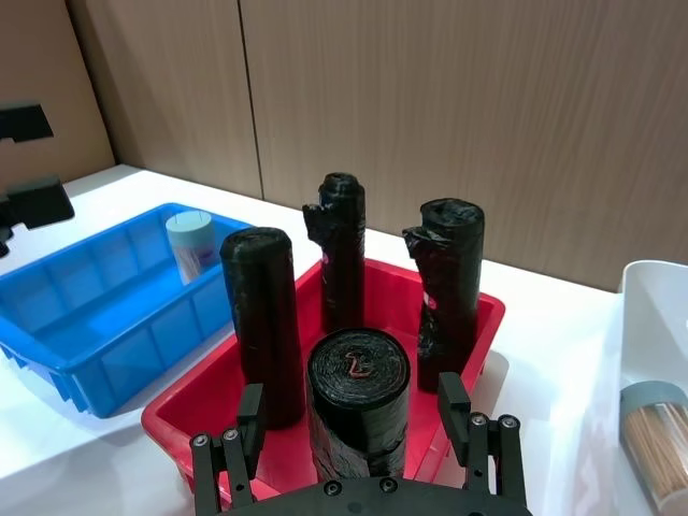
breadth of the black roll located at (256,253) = 41 mm
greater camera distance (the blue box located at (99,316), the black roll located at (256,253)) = the blue box
